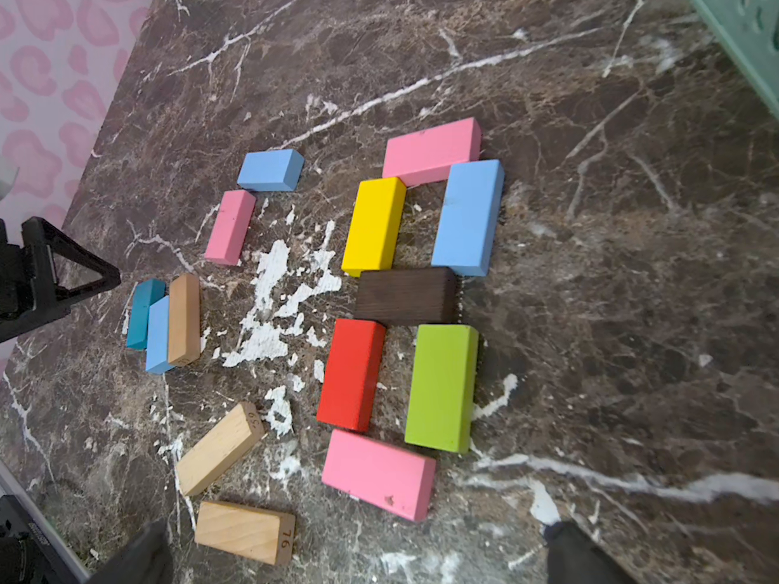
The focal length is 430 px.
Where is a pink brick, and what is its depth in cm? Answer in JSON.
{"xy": [375, 471], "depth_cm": 22.9}
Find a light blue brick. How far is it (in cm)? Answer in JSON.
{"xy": [476, 181], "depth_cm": 24.4}
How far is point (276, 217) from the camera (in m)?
0.36
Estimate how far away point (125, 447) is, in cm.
38.7
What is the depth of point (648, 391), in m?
0.18
